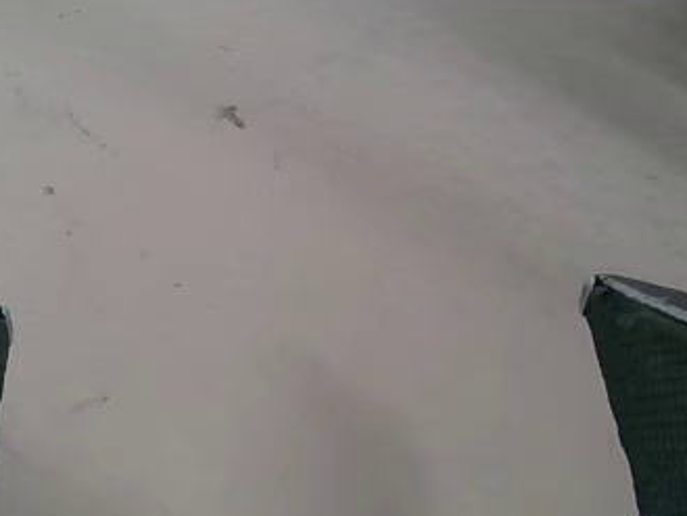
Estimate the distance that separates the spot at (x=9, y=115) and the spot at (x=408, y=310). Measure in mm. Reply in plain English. Straight-line distance, the spot at (x=9, y=115) to the spot at (x=408, y=310): 101 mm.
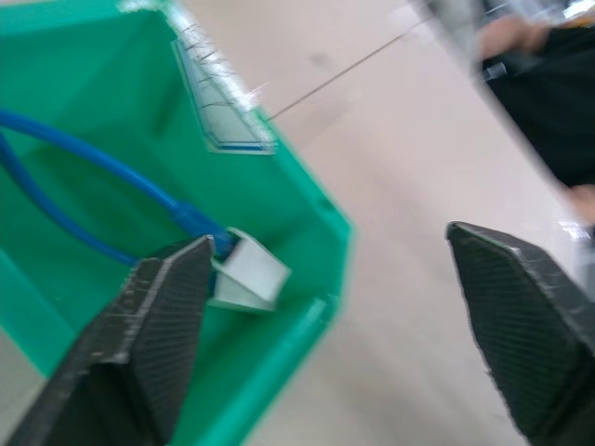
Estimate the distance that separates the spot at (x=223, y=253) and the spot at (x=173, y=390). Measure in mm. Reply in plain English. Straight-line distance, the spot at (x=223, y=253) to the spot at (x=173, y=390): 109 mm.
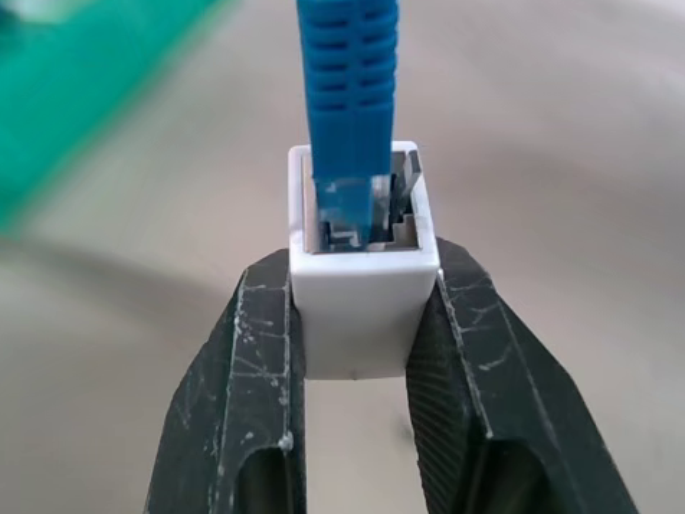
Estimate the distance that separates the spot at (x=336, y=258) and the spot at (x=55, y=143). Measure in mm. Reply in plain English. Straight-line distance, the spot at (x=336, y=258) to the spot at (x=55, y=143): 109 mm.
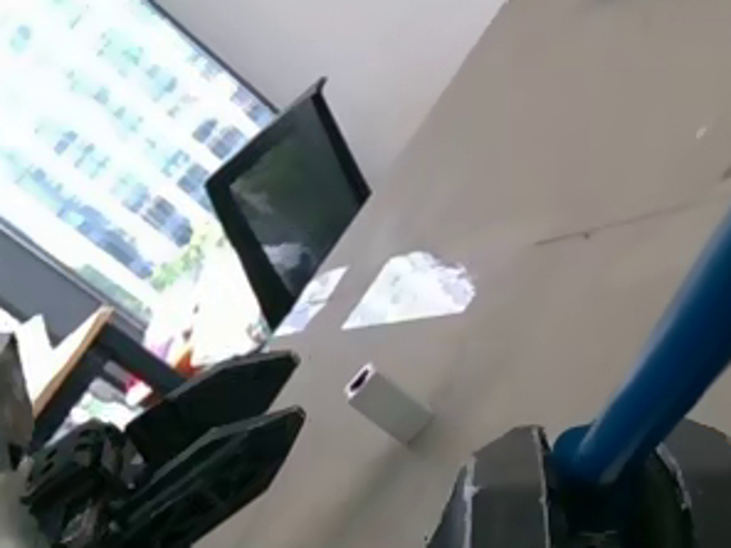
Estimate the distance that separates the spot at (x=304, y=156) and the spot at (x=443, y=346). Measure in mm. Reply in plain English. Straight-line distance, the spot at (x=304, y=156) to the spot at (x=443, y=346): 672 mm.
